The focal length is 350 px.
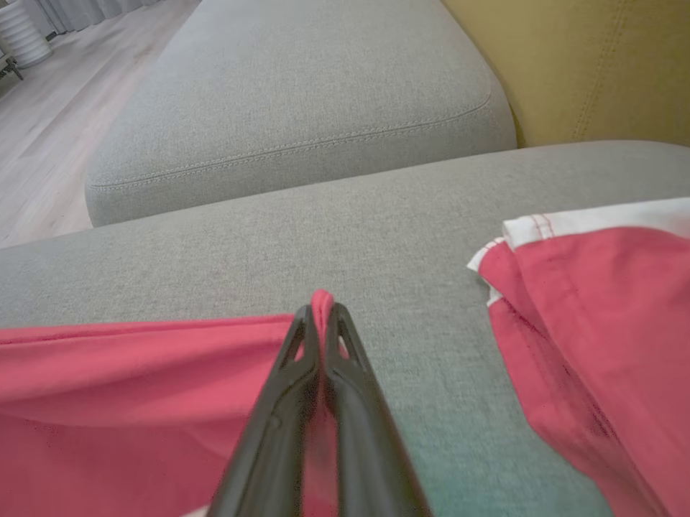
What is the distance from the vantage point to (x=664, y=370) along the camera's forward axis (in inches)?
4.49

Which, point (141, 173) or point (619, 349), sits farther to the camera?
point (141, 173)

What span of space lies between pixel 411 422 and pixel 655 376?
8.3 centimetres

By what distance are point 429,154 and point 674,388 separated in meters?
0.328

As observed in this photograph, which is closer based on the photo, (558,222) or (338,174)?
(558,222)

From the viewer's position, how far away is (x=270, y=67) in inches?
18.50

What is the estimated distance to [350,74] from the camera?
1.420ft

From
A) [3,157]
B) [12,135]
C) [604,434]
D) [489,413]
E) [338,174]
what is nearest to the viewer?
[604,434]

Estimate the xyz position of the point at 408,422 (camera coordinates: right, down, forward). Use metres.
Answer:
(0.027, 0.069, 0.145)

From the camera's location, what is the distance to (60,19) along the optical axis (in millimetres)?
2790

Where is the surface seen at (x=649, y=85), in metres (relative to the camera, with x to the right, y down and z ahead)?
(0.262, -0.149, 0.325)

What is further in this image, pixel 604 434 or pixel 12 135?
pixel 12 135

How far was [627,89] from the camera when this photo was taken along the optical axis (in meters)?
0.332

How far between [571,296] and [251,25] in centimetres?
64.1

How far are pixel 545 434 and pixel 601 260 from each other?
0.236 feet

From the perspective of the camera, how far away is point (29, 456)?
13.3cm

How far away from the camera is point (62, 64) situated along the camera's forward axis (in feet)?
7.251

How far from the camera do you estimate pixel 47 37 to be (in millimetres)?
2778

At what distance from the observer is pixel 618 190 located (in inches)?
9.36

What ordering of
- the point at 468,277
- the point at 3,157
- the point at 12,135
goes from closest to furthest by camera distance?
the point at 468,277
the point at 3,157
the point at 12,135

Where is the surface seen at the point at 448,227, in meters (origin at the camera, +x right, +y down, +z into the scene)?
(0.063, -0.019, 0.223)

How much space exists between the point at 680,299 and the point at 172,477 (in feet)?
0.655

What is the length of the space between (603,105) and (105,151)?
558mm
